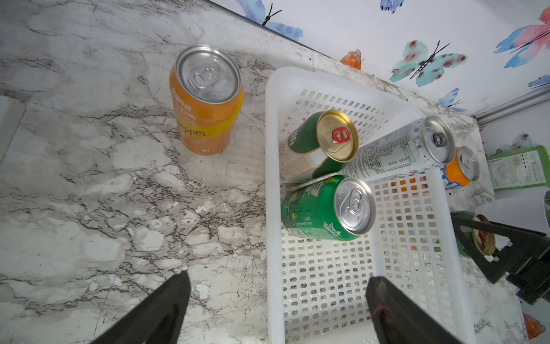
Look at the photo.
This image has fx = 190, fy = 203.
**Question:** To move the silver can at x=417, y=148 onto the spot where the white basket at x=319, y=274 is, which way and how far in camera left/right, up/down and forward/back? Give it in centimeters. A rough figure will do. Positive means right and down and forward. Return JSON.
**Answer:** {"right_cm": -9, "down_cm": 17, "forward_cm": 8}

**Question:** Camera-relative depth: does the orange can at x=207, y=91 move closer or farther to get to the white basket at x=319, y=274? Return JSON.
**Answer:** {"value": "farther"}

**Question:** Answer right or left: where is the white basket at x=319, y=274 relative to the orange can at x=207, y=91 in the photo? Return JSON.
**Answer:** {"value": "right"}

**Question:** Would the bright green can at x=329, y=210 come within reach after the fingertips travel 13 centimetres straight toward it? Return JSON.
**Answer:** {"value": true}

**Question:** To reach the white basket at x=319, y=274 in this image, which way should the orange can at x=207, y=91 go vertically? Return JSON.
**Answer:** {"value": "down"}

